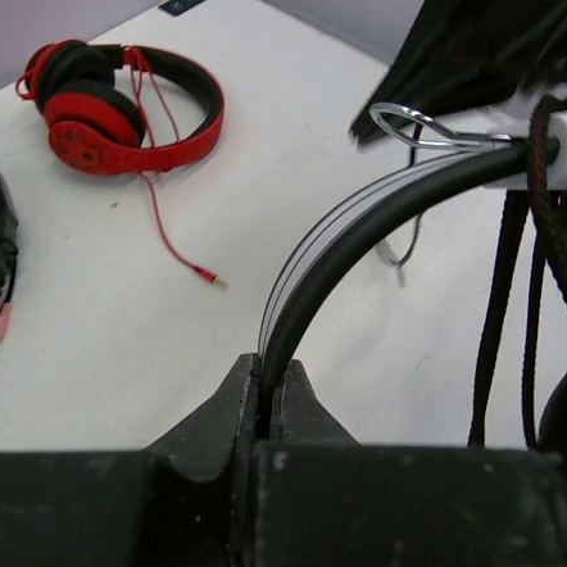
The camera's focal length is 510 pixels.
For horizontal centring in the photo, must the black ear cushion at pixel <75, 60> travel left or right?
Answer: right
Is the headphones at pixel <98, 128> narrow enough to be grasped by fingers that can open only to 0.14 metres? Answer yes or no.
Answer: no
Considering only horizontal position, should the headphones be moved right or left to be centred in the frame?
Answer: right
